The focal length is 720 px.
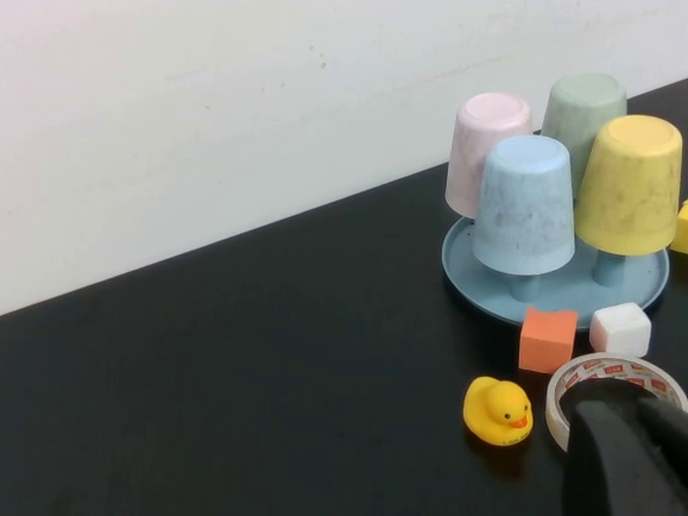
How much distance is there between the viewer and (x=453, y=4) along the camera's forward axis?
694 millimetres

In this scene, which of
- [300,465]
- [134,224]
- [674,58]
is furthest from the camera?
[674,58]

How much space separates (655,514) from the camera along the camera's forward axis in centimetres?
8.0

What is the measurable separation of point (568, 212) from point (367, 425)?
0.692 feet

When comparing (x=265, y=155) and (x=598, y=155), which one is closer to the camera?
(x=598, y=155)

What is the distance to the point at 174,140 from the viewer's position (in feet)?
2.10

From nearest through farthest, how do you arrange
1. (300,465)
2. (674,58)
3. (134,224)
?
(300,465) → (134,224) → (674,58)

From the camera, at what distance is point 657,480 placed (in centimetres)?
8.7

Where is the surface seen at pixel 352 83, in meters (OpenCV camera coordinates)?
(0.008, -0.166, 0.691)

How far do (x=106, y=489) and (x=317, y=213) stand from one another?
0.34m

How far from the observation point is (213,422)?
52.5 centimetres

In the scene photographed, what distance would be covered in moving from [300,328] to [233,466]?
0.461ft

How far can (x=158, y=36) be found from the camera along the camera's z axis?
0.58 meters

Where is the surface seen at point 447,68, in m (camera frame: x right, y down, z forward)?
(0.104, -0.191, 0.732)

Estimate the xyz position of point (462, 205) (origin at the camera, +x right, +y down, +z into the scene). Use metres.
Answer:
(0.097, -0.043, 0.590)

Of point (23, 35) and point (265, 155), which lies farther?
point (265, 155)

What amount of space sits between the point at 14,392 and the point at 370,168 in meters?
0.39

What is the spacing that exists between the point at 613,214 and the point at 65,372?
0.44 metres

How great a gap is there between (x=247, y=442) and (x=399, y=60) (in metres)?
0.39

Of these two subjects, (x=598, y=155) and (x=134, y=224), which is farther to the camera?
(x=134, y=224)

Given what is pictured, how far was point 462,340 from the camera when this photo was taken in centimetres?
56.7

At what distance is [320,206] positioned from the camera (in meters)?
0.74

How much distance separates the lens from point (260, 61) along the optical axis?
2.087ft
